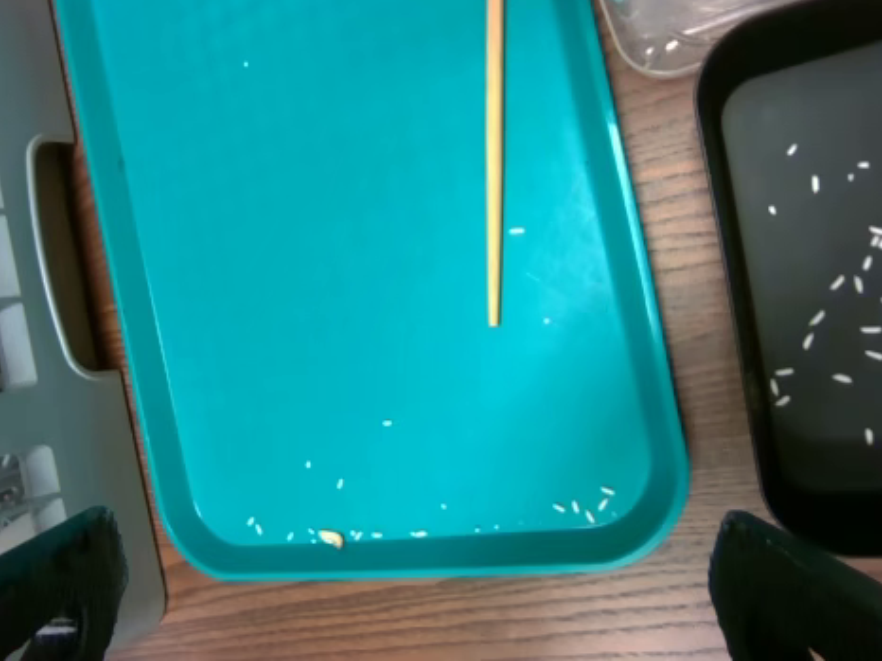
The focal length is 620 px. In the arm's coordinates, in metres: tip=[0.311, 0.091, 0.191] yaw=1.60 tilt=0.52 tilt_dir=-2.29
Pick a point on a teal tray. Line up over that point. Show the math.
Teal tray: at (375, 421)
Where the gripper would land: (589, 363)
Error right in the picture ~ -0.107 m
Error up in the picture ~ -0.038 m
Picture right, in the arm's axes = (cos(yaw), sin(yaw)) = (cos(1.60), sin(1.60)) = (-0.029, 1.000)
Picture up, in the arm's axes = (-sin(yaw), cos(yaw)) = (-1.000, -0.029)
Move = error right * picture right + error up * picture up = -0.107 * (-0.029, 1.000) + (-0.038) * (-1.000, -0.029) = (0.041, -0.106) m
Target = tip + move = (0.311, 0.091) + (0.041, -0.106) = (0.352, -0.015) m
Length of the move = sqrt(0.041**2 + (-0.106)**2) = 0.114 m
Lined up before the move (within 0.02 m)? 0.114 >= 0.02, so no
